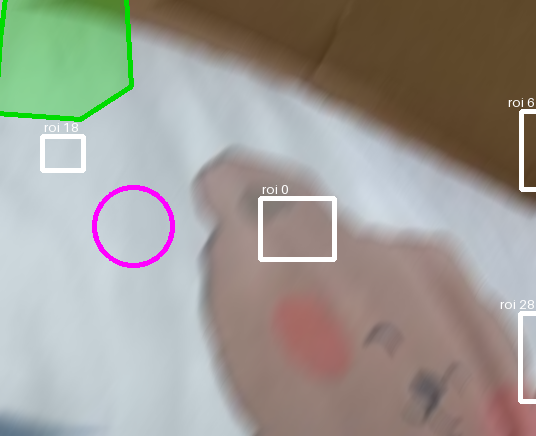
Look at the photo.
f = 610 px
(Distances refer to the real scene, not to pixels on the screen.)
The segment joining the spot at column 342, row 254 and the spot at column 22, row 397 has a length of 16.5 cm.
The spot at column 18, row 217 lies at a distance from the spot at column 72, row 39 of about 15.0 cm.
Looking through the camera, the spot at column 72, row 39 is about 32.4 cm away.
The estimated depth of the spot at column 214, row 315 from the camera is 22.2 cm.
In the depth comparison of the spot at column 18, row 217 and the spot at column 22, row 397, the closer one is the spot at column 22, row 397.
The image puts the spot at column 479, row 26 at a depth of 45.0 cm.
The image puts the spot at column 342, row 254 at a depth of 28.4 cm.
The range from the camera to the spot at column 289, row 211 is 29.1 cm.
